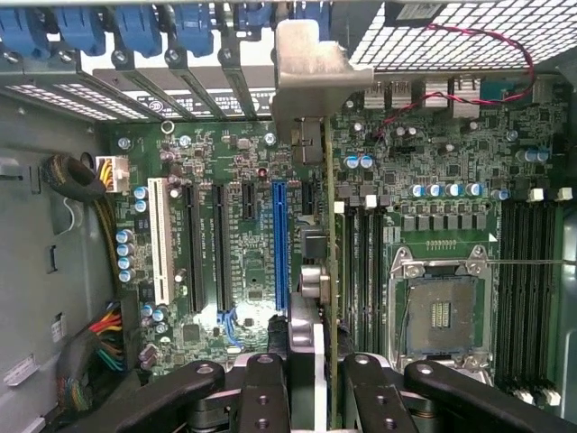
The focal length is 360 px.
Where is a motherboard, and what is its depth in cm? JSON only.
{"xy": [217, 211], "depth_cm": 24.2}
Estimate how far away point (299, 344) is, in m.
0.113
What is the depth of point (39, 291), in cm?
18.1
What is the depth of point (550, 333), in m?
0.263
